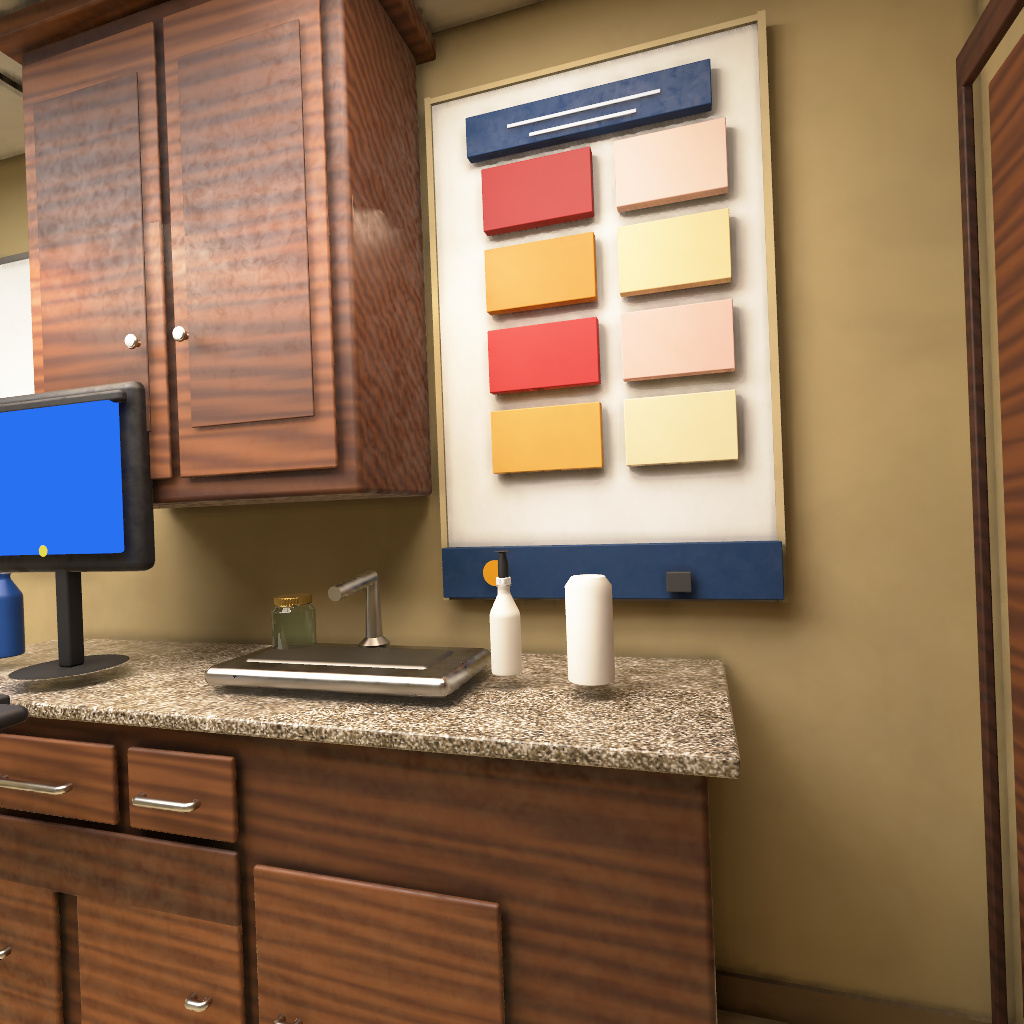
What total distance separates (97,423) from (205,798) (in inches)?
36.56

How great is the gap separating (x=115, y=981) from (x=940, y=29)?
9.444 feet

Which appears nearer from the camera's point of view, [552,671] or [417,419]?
[552,671]

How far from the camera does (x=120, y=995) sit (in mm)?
1359

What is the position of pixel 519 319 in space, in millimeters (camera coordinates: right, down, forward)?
(21, -528, 1651)

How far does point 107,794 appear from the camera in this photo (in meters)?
1.363

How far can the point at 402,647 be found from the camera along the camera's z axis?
5.056 ft

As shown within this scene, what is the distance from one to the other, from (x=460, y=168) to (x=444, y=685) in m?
1.401

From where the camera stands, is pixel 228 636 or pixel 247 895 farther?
pixel 228 636

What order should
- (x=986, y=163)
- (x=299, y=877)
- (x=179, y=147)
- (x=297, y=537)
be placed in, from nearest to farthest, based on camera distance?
1. (x=299, y=877)
2. (x=986, y=163)
3. (x=179, y=147)
4. (x=297, y=537)

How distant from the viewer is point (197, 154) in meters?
1.463

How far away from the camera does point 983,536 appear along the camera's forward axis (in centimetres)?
125.0

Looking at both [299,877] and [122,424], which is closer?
[299,877]

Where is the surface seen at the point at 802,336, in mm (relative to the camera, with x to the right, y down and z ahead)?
(714, -432, 1481)

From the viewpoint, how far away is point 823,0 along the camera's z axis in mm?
1459

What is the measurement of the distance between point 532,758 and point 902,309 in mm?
1318

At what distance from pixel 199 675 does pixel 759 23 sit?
84.71 inches

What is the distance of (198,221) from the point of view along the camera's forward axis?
4.806 ft

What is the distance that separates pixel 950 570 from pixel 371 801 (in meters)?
1.381

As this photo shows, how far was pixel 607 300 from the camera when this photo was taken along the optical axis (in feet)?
5.184

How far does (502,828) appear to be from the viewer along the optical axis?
1.111 meters

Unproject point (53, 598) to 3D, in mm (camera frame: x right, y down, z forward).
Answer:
(-1697, 320, 2229)

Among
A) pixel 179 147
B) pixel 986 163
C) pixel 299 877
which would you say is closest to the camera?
pixel 299 877
